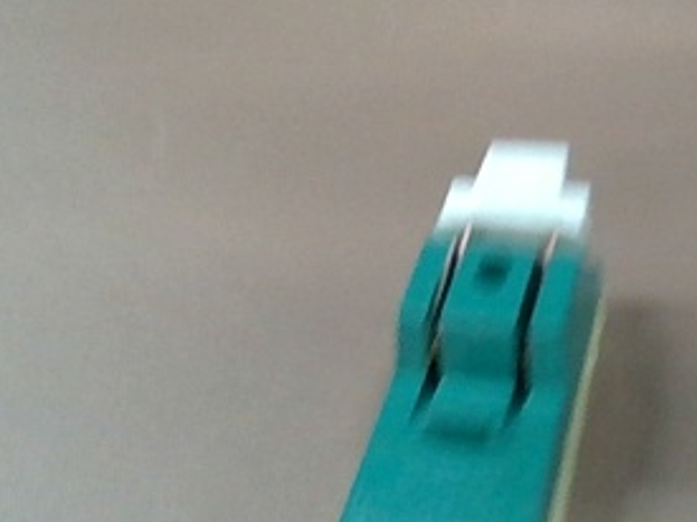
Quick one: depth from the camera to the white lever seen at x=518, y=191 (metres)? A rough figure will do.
About 0.26 m.
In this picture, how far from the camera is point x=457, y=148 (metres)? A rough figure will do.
About 0.35 m.
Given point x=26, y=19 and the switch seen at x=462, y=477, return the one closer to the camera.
The switch seen at x=462, y=477.
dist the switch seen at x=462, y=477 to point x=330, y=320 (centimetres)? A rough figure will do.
About 10 cm.
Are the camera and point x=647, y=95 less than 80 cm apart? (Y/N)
Y.
